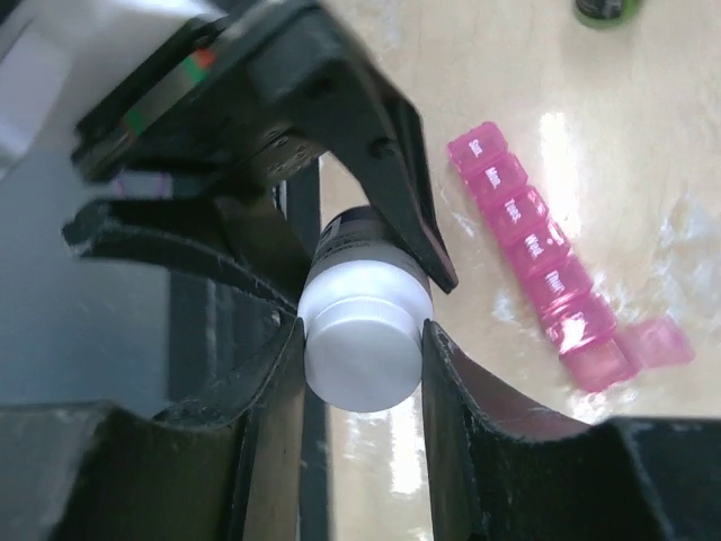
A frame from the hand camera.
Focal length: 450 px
| the pink pill-organiser strip near (602, 355) L-R distance from jaws | 15.0 centimetres right |
| the pink pill-organiser strip near (602, 355) offset from fingertips along pointing direction | 6.0 centimetres |
| the white cap near (364, 360) distance from viewpoint | 14.0 centimetres |
| the bottle near (364, 309) from gripper fingertips | 1.4 centimetres |
